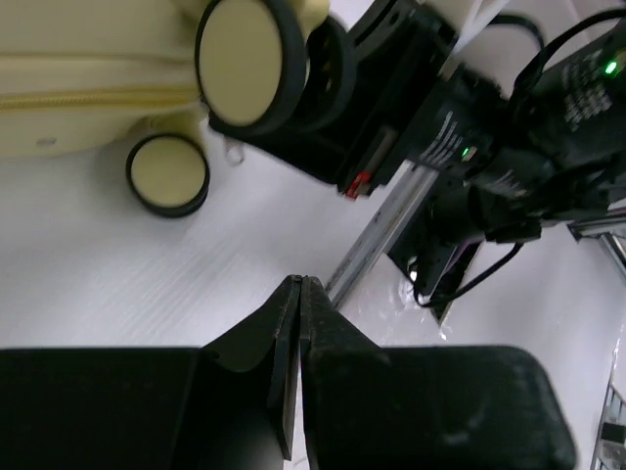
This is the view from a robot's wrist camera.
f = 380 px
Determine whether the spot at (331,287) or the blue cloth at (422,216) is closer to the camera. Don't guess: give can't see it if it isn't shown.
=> can't see it
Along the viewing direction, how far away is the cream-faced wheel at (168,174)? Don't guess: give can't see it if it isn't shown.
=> Roughly 279 millimeters
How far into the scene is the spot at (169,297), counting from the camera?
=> Roughly 279 millimeters
